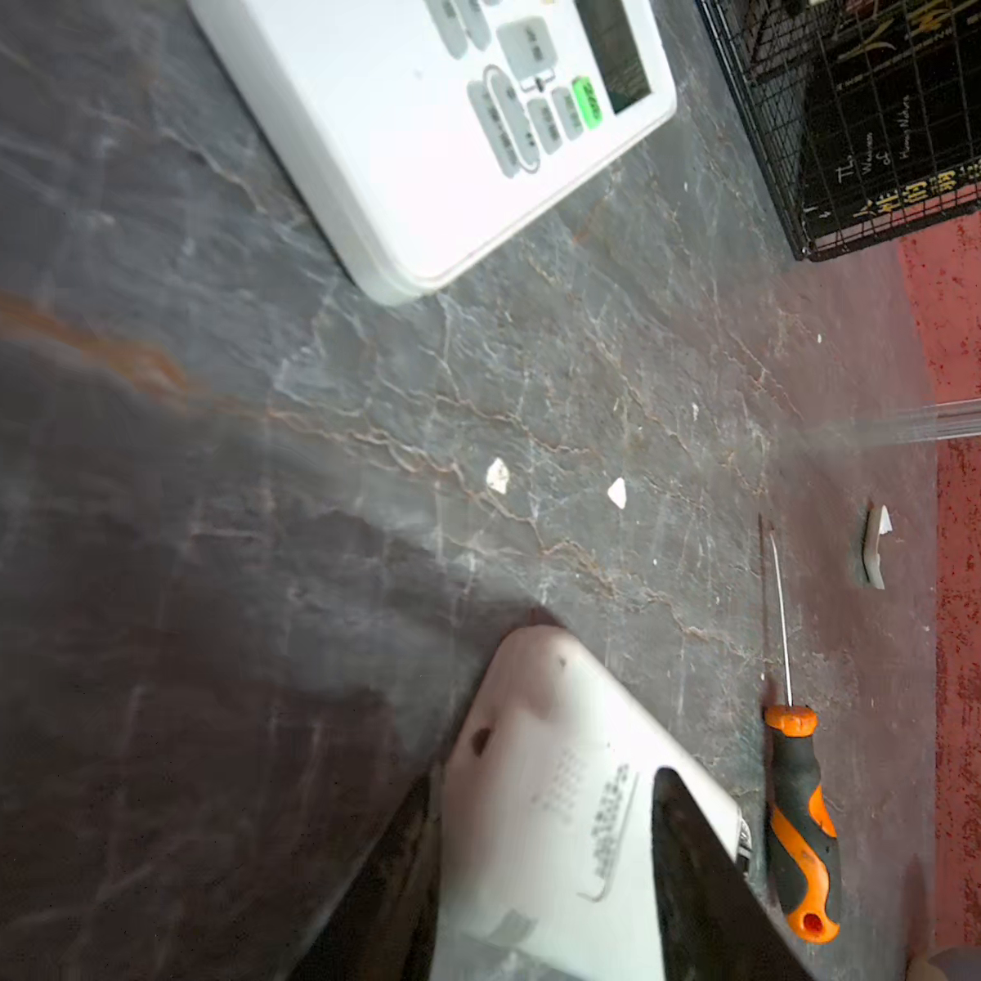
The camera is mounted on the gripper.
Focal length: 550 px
how much distance between gripper fingers and the screwdriver
I need it in m.
Answer:
Roughly 0.176 m.
